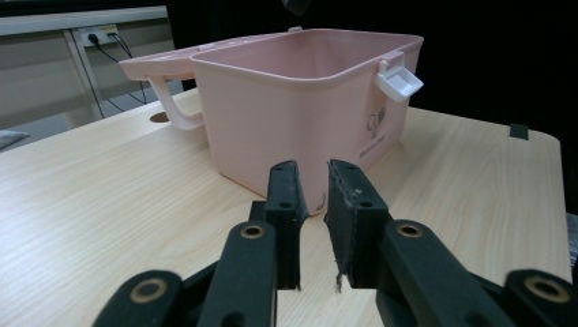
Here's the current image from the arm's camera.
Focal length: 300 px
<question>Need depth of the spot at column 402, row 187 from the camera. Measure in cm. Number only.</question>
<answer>30.8</answer>
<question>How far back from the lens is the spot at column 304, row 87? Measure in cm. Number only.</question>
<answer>20.0</answer>
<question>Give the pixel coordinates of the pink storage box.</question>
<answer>column 286, row 115</answer>
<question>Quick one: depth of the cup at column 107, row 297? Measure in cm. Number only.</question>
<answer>Not visible</answer>
